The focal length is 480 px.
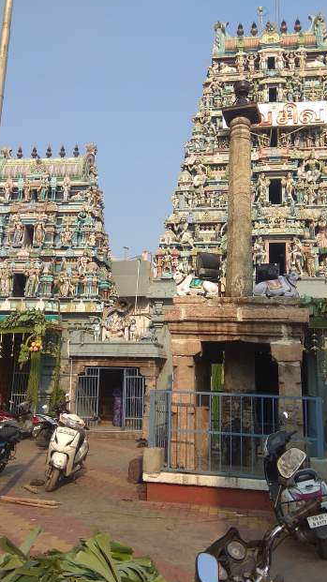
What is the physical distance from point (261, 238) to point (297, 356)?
16823mm

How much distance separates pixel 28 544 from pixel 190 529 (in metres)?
2.37

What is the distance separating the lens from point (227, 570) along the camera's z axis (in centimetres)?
336

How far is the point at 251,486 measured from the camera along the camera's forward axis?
741 cm

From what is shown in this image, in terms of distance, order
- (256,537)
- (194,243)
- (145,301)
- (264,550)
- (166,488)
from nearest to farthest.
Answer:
(264,550) → (256,537) → (166,488) → (194,243) → (145,301)

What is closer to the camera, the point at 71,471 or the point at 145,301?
the point at 71,471

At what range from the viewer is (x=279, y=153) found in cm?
2599

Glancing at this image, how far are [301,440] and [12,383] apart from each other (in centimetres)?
1875

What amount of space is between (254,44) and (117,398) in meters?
23.6

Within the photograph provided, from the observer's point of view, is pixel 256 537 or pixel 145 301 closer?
pixel 256 537

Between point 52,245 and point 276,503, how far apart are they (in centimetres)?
2310

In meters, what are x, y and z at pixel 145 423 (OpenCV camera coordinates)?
(-0.61, 4.48, 16.46)

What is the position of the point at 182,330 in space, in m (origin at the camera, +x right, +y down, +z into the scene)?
(0.33, 0.69, 8.56)

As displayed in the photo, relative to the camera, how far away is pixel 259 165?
26149 mm

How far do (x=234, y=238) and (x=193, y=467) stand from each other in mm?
4992

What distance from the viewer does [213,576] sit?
3.03 metres

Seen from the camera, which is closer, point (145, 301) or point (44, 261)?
point (44, 261)

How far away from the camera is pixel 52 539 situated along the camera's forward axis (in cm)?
595

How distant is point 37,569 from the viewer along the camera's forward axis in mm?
4497

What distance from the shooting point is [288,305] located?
8.44 meters

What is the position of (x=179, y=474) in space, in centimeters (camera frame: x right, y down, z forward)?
(25, 292, 773)

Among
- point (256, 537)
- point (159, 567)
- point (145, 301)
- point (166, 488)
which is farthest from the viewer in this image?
point (145, 301)

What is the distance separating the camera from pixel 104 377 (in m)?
22.8
